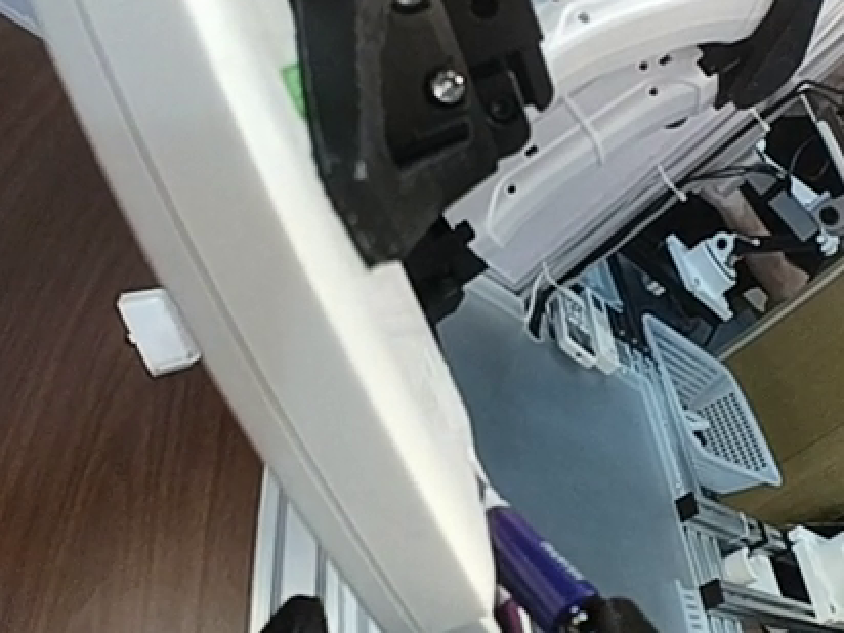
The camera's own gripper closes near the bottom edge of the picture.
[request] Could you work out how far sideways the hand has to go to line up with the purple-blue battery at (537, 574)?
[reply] 1 centimetre right
